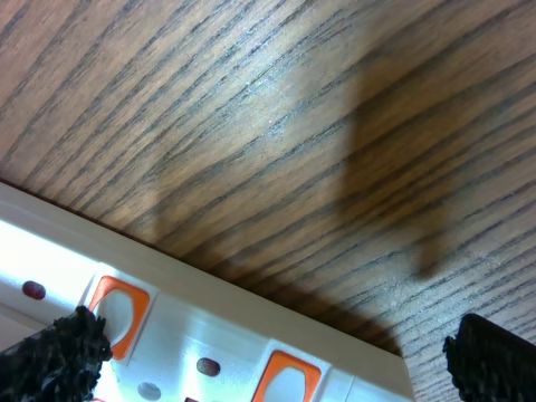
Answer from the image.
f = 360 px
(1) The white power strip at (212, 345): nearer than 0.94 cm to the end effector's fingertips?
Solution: No
